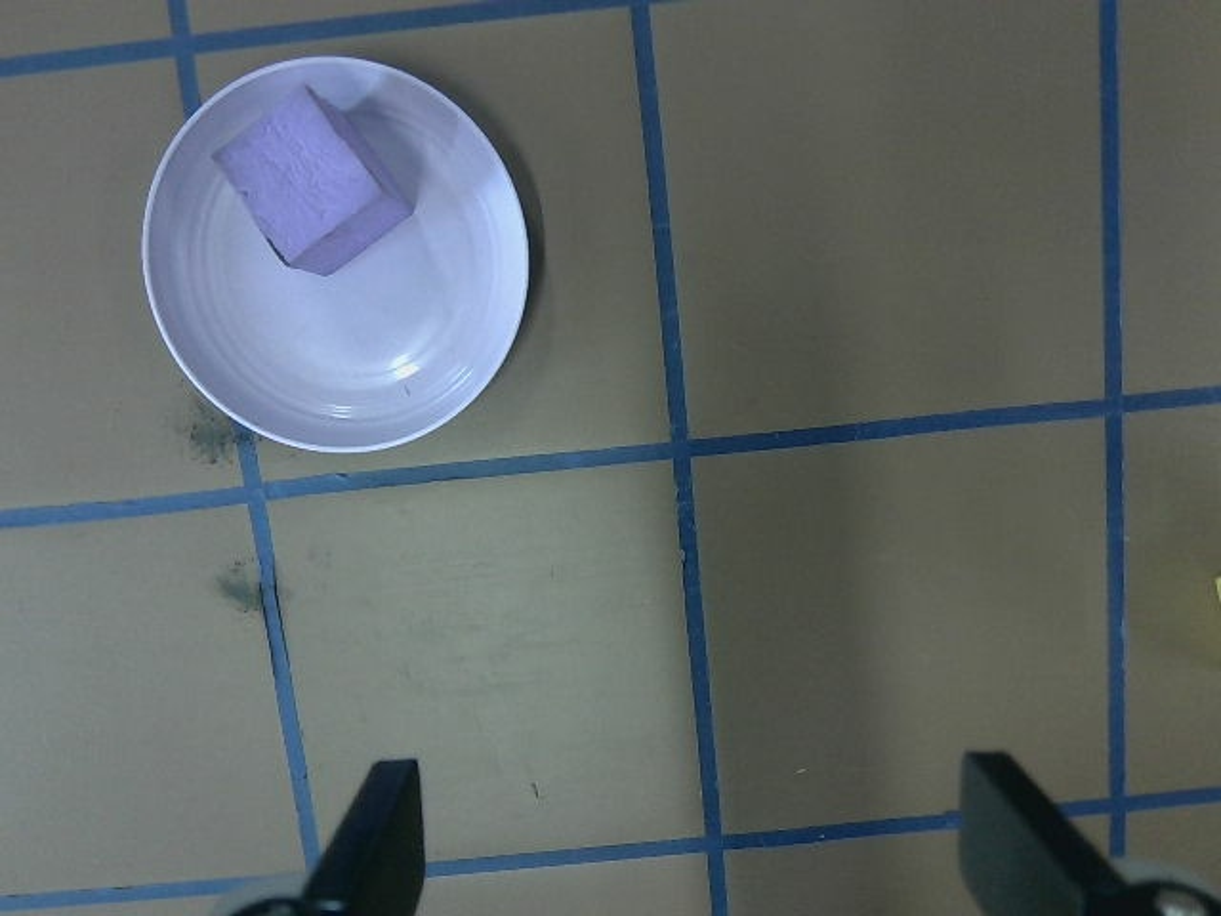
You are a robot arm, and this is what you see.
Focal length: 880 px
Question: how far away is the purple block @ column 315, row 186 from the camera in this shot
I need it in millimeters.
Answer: That's 411 millimeters.

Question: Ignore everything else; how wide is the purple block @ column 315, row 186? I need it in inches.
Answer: Approximately 2.5 inches.

